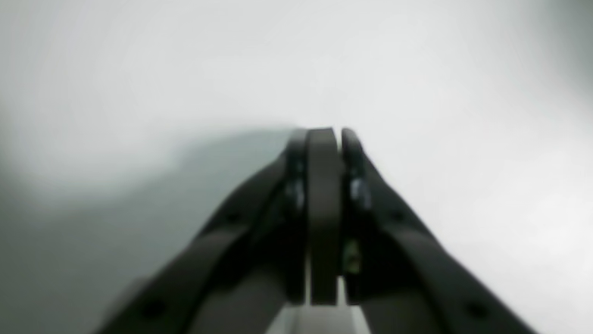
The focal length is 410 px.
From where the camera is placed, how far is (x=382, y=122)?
132 mm

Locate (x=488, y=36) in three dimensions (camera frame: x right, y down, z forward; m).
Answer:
(0.062, -0.042, 0.129)

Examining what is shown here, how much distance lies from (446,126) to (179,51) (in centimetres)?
9.1

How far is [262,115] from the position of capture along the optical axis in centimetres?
13.6

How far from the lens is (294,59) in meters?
0.14

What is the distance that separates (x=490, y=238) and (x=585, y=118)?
0.05 meters

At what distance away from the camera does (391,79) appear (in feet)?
0.43

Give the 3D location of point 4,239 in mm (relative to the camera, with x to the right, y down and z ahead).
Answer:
(-99, 25, 145)

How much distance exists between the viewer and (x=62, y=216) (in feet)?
0.47

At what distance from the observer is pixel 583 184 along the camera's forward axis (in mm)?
128

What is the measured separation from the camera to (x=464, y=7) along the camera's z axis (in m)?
0.13

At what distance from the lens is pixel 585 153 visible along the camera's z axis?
5.01 inches

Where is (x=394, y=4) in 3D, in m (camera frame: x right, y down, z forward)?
(0.032, -0.053, 0.132)

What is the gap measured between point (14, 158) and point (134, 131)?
0.139ft

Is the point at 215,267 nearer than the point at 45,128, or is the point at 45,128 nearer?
the point at 215,267

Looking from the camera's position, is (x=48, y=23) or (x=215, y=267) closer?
(x=215, y=267)

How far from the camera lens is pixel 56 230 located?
0.14 meters

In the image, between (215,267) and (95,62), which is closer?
(215,267)

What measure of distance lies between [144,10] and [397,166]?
0.10 metres

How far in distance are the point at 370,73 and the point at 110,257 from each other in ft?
0.35

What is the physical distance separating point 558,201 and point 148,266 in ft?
0.44
